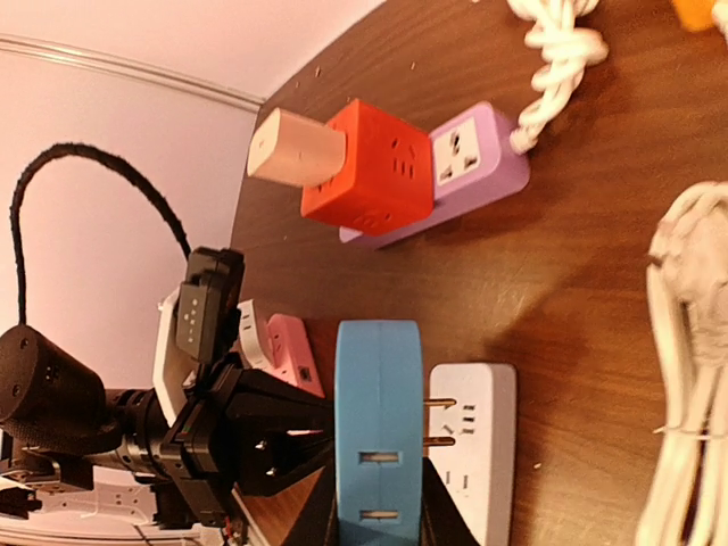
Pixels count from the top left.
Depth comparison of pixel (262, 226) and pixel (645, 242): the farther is pixel (262, 226).
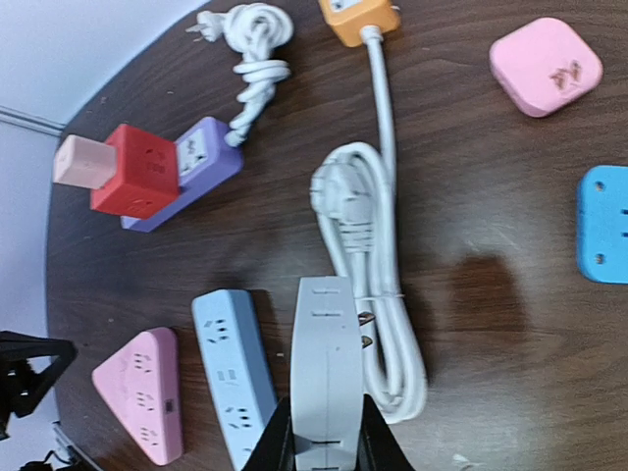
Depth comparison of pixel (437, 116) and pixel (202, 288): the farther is pixel (202, 288).
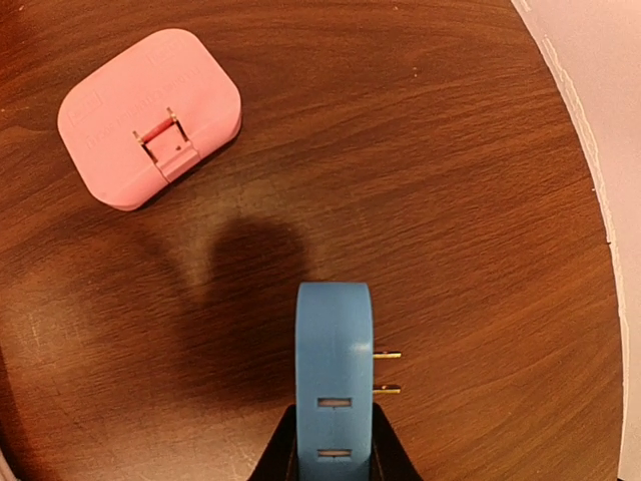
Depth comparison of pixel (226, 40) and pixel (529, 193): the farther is pixel (529, 193).
